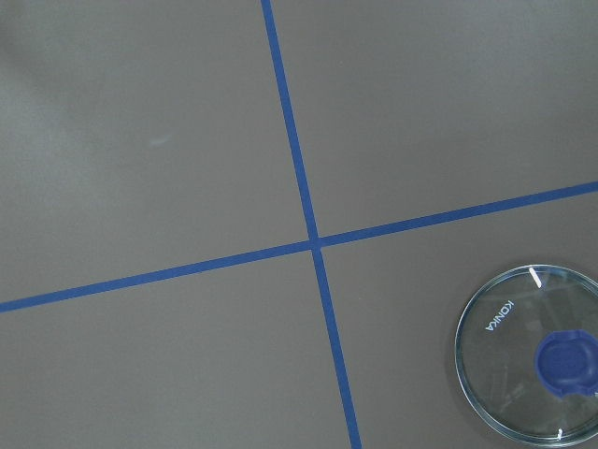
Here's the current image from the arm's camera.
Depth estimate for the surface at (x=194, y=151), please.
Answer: About 48 centimetres.
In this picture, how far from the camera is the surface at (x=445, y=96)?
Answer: It's about 47 centimetres away.
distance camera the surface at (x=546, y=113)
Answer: Around 46 centimetres.
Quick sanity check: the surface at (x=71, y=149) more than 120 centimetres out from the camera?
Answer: no
